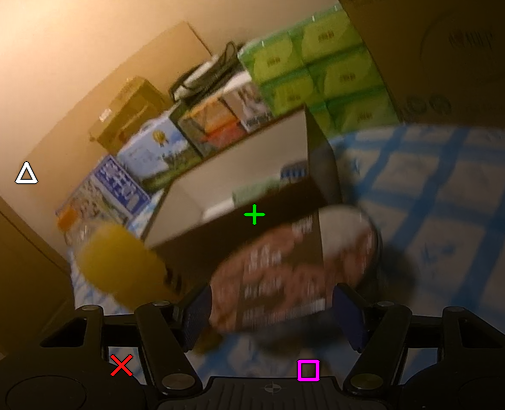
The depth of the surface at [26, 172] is 148.9 cm.
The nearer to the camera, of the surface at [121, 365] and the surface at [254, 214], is the surface at [254, 214].
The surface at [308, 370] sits 28.6 cm from the camera.
